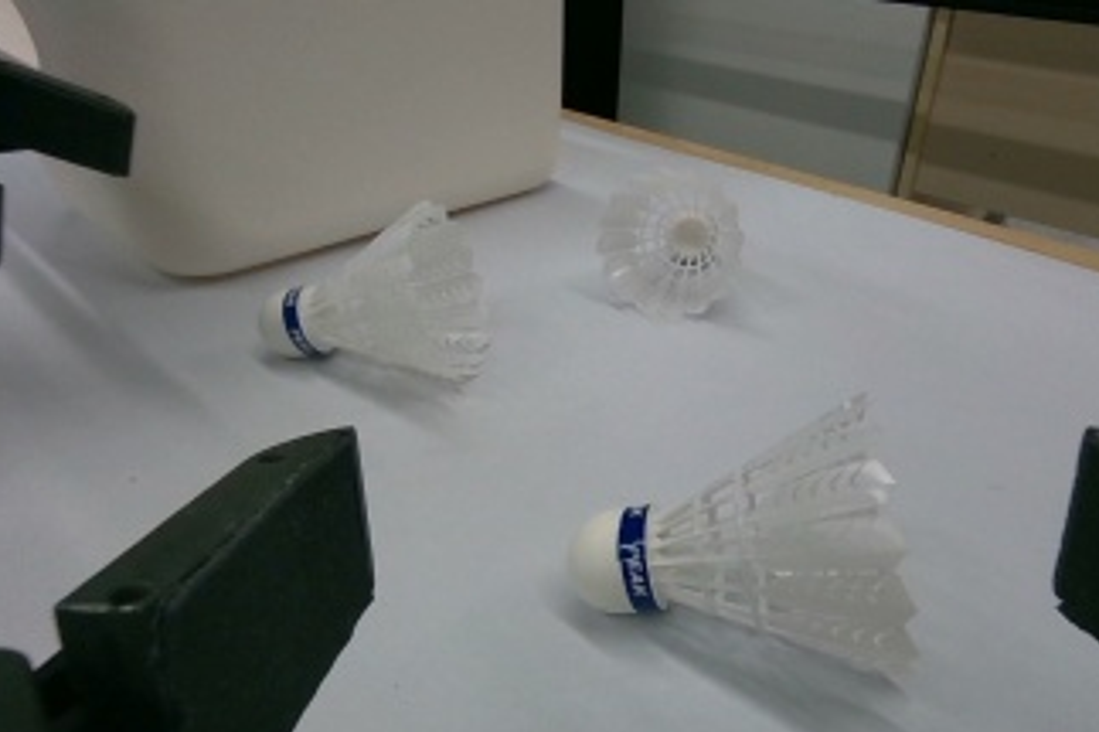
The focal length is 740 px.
Can I get the width of the white feathered shuttlecock near (668, 246)?
[A] 0.179 metres [B] 0.126 metres [C] 0.089 metres [D] 0.063 metres
Answer: D
Along the viewing direction, how far away is the white feathered shuttlecock near (668, 246)?
[A] 1.115 metres [B] 0.319 metres [C] 0.596 metres
Answer: B
